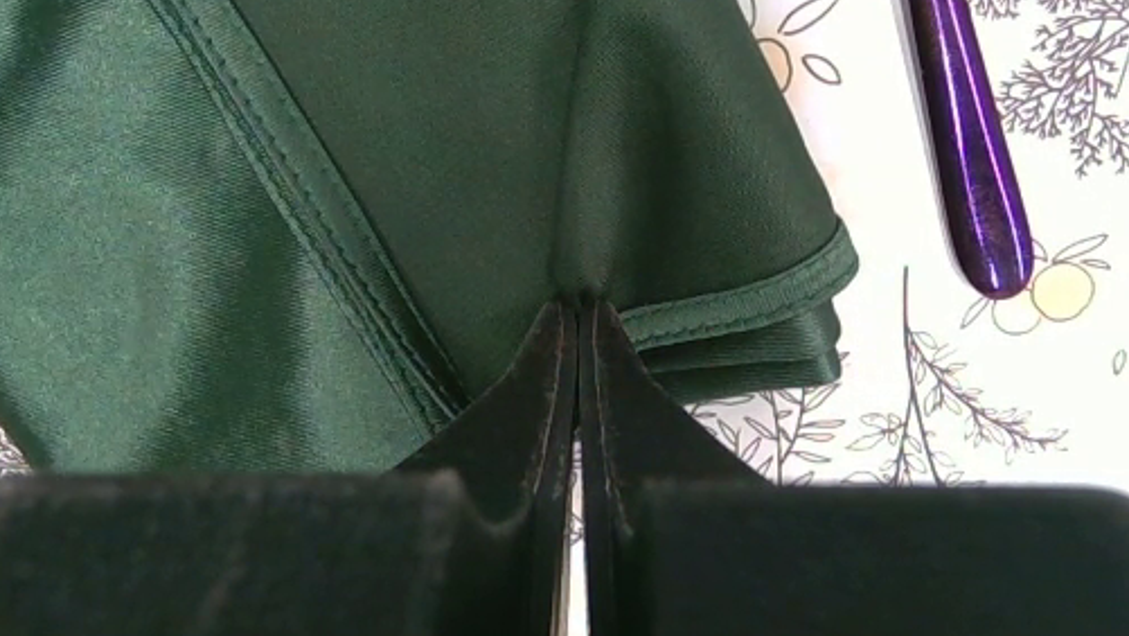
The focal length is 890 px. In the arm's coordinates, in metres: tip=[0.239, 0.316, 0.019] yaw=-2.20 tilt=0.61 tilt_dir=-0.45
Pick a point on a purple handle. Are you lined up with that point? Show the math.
Purple handle: pixel (949, 43)
Going straight down, the gripper lands at: (584, 313)
Error right in the image ≈ 0.055 m
Error up in the image ≈ 0.047 m
Image right, in the arm's axes = (cos(yaw), sin(yaw)) = (cos(-2.20), sin(-2.20)) = (-0.589, -0.808)
Image up, in the arm's axes = (-sin(yaw), cos(yaw)) = (0.808, -0.589)
Move = error right × image right + error up × image up = 0.055 × (-0.589, -0.808) + 0.047 × (0.808, -0.589) = (0.006, -0.072) m
Target = tip + move = (0.239, 0.316) + (0.006, -0.072) = (0.245, 0.244) m
Distance to move = √(0.006² + (-0.072)²) = 0.072 m
Lined up (within 0.02 m)? 0.072 ≥ 0.02, so no
